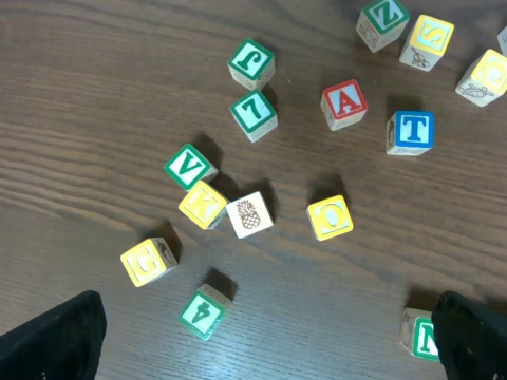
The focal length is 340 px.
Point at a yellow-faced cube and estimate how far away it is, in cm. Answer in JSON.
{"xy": [327, 211], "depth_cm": 27.4}
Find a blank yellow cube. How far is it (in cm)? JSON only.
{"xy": [149, 262], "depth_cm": 28.0}
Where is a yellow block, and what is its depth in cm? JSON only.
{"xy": [496, 70], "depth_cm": 27.7}
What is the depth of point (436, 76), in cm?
31.1
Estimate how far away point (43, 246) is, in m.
0.320
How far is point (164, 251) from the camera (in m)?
0.294
